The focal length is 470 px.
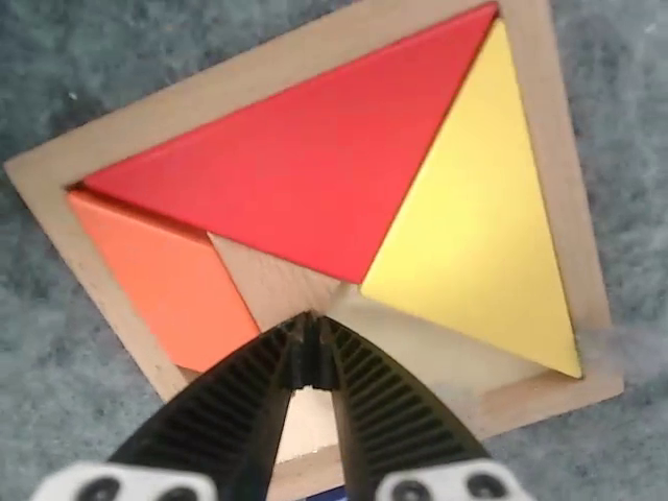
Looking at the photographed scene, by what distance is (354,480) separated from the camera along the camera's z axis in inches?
3.29

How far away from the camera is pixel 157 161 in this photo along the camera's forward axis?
4.43 inches

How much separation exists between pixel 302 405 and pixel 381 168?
0.076 m

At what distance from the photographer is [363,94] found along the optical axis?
10.9 centimetres

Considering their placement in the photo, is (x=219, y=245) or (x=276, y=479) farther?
(x=276, y=479)

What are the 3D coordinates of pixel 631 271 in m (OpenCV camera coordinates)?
(0.084, 0.007, 0.131)

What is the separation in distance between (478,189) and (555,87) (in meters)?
0.028

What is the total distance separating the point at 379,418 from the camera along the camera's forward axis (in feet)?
0.296

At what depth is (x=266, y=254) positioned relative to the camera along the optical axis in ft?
0.403

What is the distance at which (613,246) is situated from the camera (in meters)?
0.128

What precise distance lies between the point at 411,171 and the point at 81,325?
9.9cm

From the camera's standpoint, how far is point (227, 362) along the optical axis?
102mm

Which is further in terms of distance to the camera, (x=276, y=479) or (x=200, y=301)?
(x=276, y=479)

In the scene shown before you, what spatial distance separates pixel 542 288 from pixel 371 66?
0.074 meters

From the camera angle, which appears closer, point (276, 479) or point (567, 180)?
point (567, 180)

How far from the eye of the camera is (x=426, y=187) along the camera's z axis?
0.118 meters

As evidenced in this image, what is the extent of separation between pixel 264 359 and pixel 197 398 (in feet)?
0.060

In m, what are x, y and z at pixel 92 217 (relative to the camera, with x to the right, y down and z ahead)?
(-0.058, -0.007, 0.117)

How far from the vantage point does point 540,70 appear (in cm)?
10.8

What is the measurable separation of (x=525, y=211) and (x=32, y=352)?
140 mm

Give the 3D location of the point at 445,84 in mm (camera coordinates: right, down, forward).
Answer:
(27, -37, 109)
